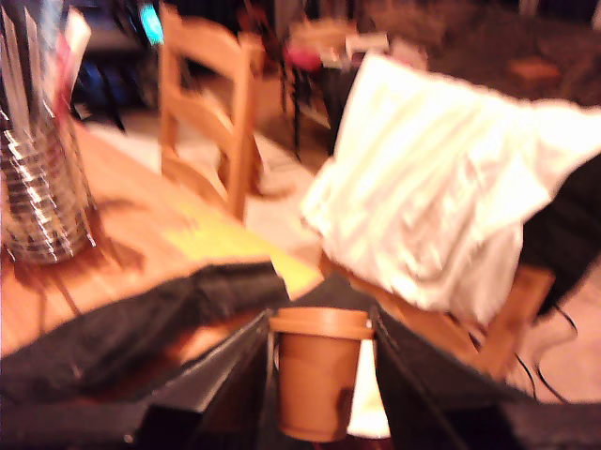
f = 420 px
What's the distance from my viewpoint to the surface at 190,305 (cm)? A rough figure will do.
40 cm

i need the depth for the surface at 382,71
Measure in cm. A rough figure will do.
57 cm

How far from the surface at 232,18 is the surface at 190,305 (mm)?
3287 mm

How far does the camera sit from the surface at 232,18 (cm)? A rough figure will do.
320 cm

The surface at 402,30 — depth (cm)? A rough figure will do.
312 cm

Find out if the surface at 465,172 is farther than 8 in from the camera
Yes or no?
yes

